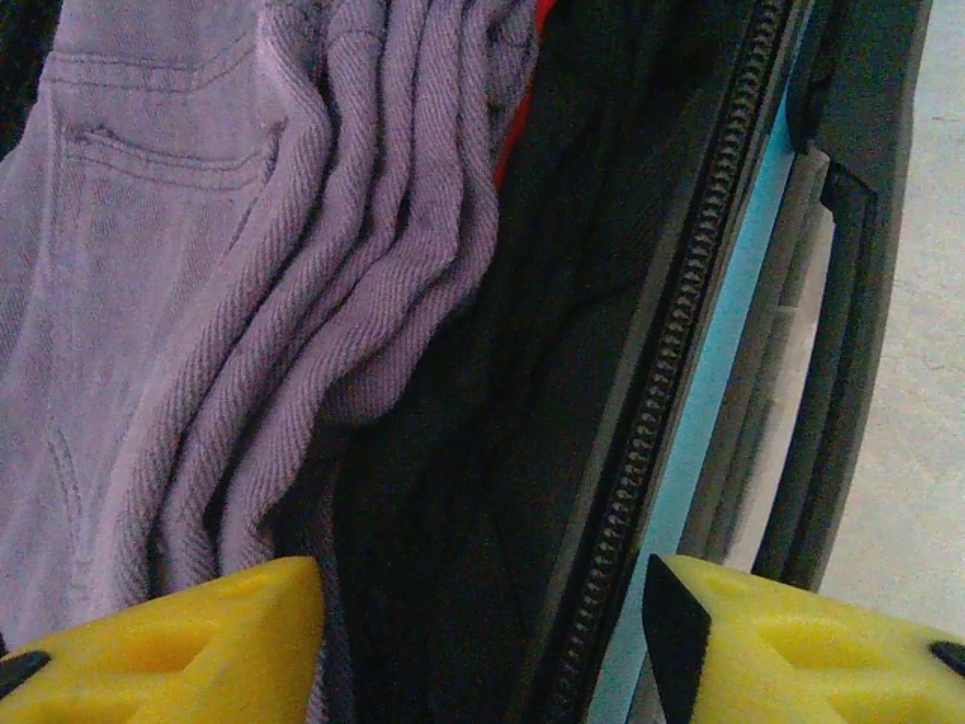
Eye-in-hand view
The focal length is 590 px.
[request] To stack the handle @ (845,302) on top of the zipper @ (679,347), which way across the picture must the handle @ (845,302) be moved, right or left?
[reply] left
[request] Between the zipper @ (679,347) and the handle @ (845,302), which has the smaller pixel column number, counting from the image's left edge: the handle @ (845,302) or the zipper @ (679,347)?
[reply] the zipper
